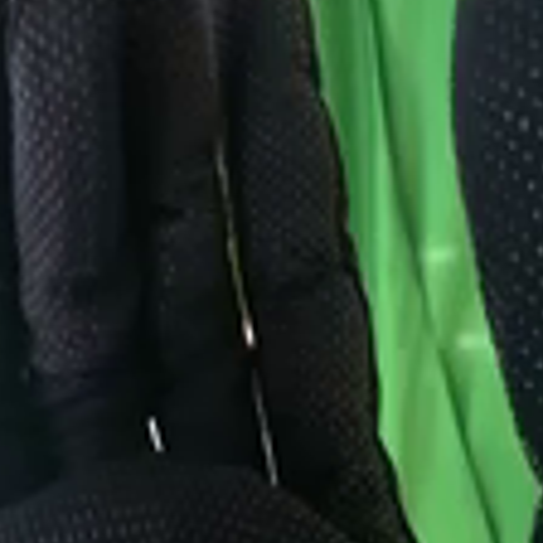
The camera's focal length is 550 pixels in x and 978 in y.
Prompt: how far is it the spot at pixel <433, 269> to the spot at pixel <472, 429>
Measure in m. Number only.
Response: 0.25

Prompt: Estimate depth: the spot at pixel <463, 249>. Measure in m. Number only.
Response: 1.48

Prompt: need distance the spot at pixel <419, 458> to the spot at pixel <482, 322>
Measure in m. Number only.
Response: 0.26

Prompt: How far does the camera sit from the spot at pixel <419, 458>? Measure in m. Number only.
Response: 1.57

Prompt: So is the spot at pixel <351, 50> further from the camera than 0.9 meters, would you say? (yes/no)
Response: yes

Prompt: Find the distance between the spot at pixel <472, 429> and the camera. Measure in m. Number only.
Response: 1.51

Prompt: How far does the camera sit from the spot at pixel <433, 269>? Measure in m. Number only.
Response: 1.50

